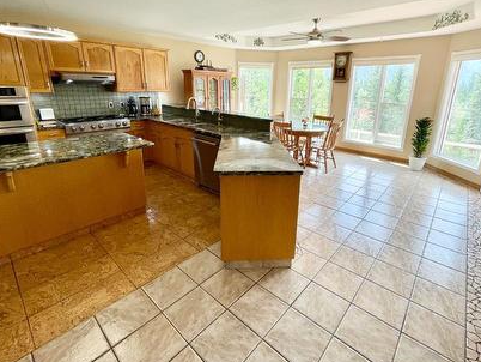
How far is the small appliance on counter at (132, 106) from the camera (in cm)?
469.9
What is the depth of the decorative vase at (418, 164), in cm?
453.9
